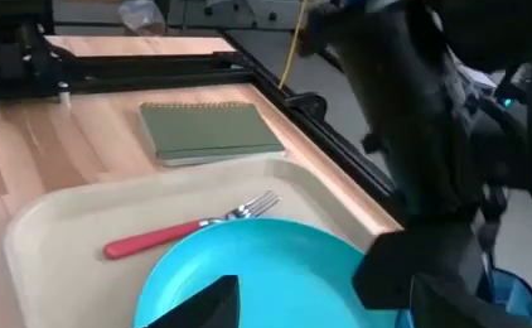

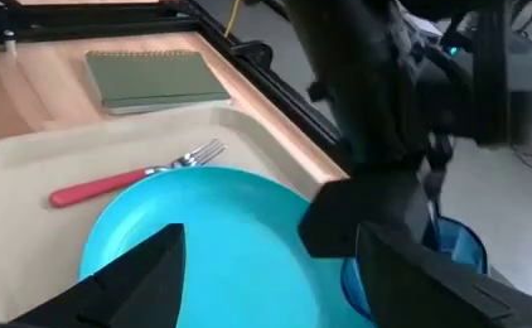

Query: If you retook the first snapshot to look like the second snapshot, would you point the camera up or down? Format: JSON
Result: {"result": "down"}
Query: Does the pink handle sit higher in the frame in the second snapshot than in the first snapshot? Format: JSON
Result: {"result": "yes"}
